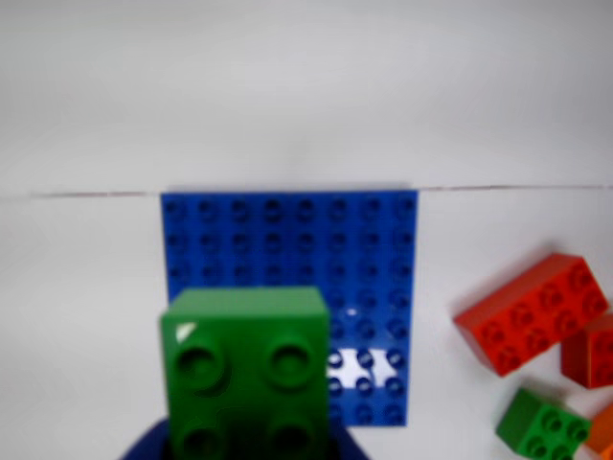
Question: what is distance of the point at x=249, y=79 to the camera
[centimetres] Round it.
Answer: Roughly 38 cm.

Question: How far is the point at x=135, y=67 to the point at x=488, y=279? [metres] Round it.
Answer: They're about 0.19 m apart.

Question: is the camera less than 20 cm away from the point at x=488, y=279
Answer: no

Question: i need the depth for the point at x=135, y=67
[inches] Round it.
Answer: About 15 in from the camera.

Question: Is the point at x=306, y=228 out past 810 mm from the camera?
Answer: no

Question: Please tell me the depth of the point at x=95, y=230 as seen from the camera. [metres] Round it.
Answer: 0.39 m or so.

